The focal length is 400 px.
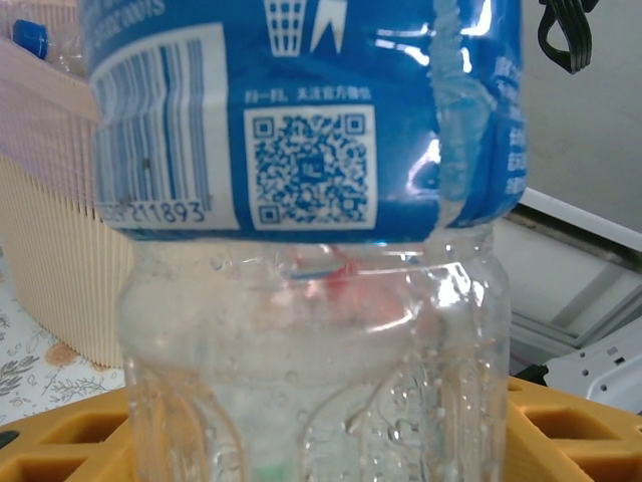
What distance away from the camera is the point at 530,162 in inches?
24.30

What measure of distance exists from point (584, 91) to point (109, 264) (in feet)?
2.076

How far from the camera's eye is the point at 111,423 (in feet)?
0.236

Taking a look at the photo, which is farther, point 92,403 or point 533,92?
point 533,92

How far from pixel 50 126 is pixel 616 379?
17.91 inches

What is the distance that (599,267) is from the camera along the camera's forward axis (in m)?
0.714

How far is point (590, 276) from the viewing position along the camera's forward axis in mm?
728

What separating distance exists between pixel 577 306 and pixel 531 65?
0.483 m

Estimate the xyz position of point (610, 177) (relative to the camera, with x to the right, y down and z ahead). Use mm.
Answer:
(456, -99, 607)

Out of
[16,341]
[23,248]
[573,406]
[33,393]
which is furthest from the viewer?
[16,341]

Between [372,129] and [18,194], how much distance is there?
322 millimetres

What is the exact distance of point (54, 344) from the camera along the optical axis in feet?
1.321

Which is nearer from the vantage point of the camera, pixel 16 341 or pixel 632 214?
pixel 16 341

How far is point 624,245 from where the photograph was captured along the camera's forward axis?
667mm

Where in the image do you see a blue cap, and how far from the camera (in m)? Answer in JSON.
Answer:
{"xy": [28, 35], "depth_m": 0.331}

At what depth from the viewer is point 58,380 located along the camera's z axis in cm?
37.8

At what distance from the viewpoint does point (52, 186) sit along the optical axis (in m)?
0.259

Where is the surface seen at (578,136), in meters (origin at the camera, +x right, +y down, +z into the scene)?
(0.390, -0.157, 0.583)
